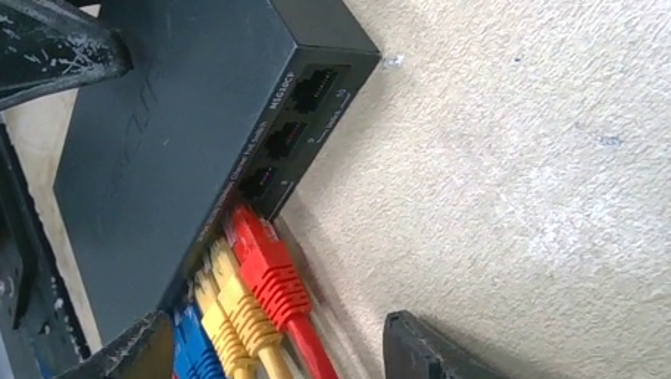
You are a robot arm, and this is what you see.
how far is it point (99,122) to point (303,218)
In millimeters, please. 96 millimeters
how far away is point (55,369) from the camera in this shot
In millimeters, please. 367 millimeters
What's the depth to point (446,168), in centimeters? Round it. 14 centimeters
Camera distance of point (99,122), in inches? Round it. 9 inches
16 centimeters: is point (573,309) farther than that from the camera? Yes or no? no
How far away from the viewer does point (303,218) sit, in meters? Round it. 0.18 meters
